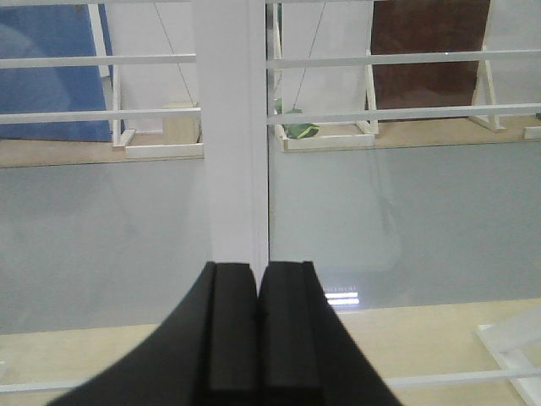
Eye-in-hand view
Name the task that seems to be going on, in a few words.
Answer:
Unclear; no object is being handled
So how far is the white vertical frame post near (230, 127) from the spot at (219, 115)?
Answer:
The distance from the white vertical frame post near (230, 127) to the spot at (219, 115) is 0.019 metres.
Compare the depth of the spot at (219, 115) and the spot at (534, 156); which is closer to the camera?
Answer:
In this photo, of the spot at (219, 115) and the spot at (534, 156), the one closer to the camera is the spot at (219, 115).
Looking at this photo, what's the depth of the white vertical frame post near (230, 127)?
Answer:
The distance between the lens and the white vertical frame post near (230, 127) is 0.484 metres.
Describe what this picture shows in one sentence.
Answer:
A dark gripper points toward a white frame with a vertical post and horizontal rails, with a grey surface beyond it and blue and brown panels in the background.
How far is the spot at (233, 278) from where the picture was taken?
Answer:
The spot at (233, 278) lies at roughly 0.101 metres from the camera.
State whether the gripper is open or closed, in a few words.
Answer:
Closed, or very nearly so
